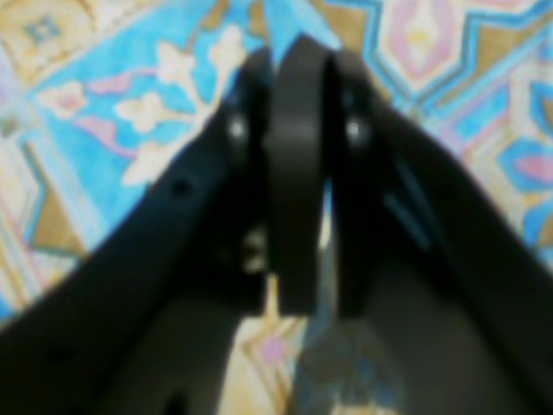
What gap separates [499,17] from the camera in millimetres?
190

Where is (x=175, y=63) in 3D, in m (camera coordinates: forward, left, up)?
(0.195, 0.032, 0.046)

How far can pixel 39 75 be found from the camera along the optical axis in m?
0.196

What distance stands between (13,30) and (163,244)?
15.9 centimetres

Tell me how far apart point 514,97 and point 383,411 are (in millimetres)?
98

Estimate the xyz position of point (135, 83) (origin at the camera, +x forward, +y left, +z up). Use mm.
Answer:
(194, 44, 39)

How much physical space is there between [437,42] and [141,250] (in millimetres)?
146

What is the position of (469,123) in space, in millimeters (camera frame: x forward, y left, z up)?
(184, -58, 25)

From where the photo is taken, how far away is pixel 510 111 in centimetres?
18.4

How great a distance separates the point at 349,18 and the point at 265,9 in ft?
0.090

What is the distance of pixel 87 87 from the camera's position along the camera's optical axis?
0.195m

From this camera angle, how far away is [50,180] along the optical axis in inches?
7.42

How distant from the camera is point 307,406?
0.173 meters

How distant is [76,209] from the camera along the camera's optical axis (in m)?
0.186

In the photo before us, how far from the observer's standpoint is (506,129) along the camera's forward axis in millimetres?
183

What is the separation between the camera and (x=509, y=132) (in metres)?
0.182
